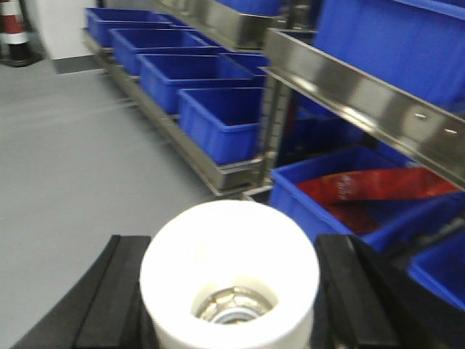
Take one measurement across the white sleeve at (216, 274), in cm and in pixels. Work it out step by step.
Physical size ≈ 4.6 cm
Edges: (139, 274), (319, 274)
Size in the image = 319 - 139 = 180 px
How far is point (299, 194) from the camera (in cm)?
105.3
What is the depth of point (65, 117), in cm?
215.6
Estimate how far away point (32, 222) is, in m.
1.485
